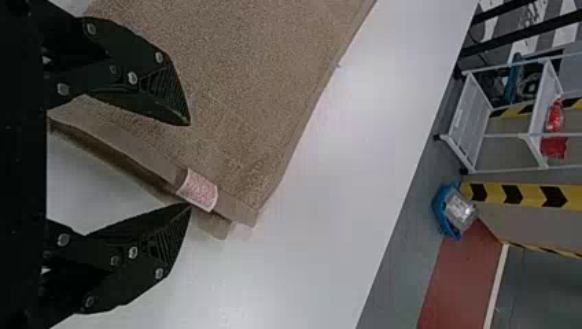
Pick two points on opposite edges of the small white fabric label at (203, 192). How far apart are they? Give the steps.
Physical size ≈ 2.5 cm
Edges: (184, 182), (215, 199)
Size in pixels = √((215 − 184)² + (199 − 182)²) = 35 px
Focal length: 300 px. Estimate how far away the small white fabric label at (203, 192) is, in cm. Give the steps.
Depth = focal length × physical size ÷ size in pixels = 300 × 2.5 ÷ 35 = 21.4 cm
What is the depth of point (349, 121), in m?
0.31
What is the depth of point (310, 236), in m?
0.28
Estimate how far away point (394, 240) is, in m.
1.61
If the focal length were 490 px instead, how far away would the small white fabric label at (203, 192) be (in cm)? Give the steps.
Depth = focal length × physical size ÷ size in pixels = 490 × 2.5 ÷ 35 = 35.0 cm
